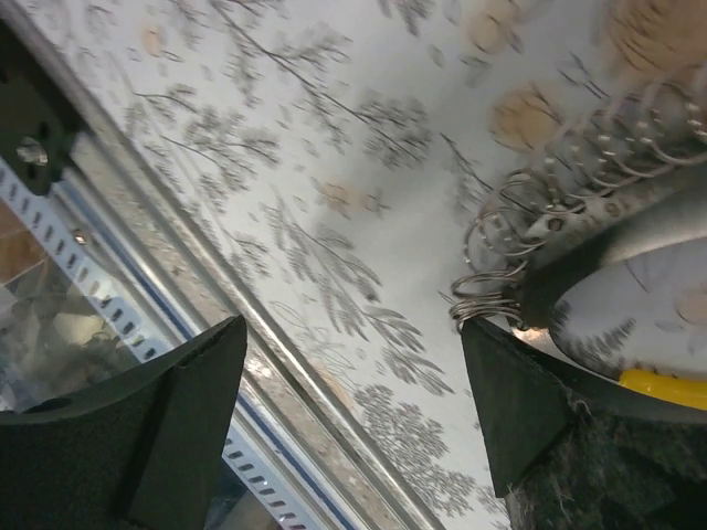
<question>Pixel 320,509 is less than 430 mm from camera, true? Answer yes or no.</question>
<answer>Yes</answer>
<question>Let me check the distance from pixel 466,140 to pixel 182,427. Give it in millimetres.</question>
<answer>Close to 110 mm.</answer>
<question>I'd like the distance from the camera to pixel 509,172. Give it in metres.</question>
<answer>Roughly 0.130 m from the viewpoint.</answer>
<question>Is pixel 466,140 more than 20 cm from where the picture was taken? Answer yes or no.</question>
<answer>No</answer>
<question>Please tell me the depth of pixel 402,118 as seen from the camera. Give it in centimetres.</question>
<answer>The camera is 13.8 cm from pixel 402,118.</answer>
